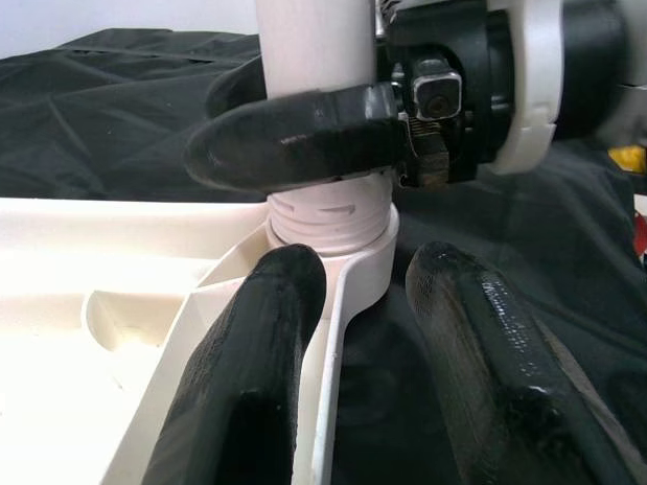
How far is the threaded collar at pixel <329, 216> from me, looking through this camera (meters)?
0.156 meters
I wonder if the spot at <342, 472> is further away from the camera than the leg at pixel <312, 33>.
Yes
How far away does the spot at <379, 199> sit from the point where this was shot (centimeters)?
16.1 centimeters
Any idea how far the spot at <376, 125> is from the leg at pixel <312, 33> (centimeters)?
3.2 centimeters
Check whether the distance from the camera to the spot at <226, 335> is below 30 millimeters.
No
